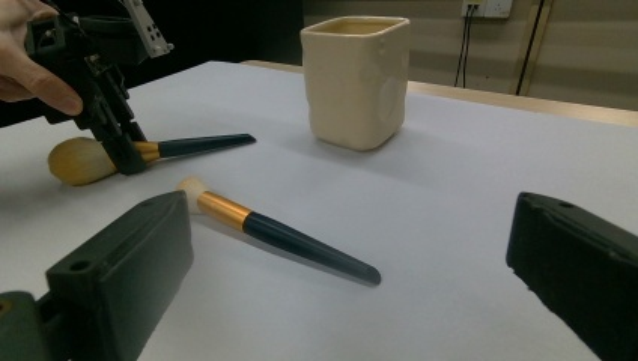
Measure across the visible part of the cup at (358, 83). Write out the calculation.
Real size: about 9.6 cm
Edges: (306, 83), (407, 83)
Size in the image = 407 - 306 = 101 px
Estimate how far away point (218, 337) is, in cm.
17.3
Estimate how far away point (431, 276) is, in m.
0.195
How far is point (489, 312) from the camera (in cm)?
17.2
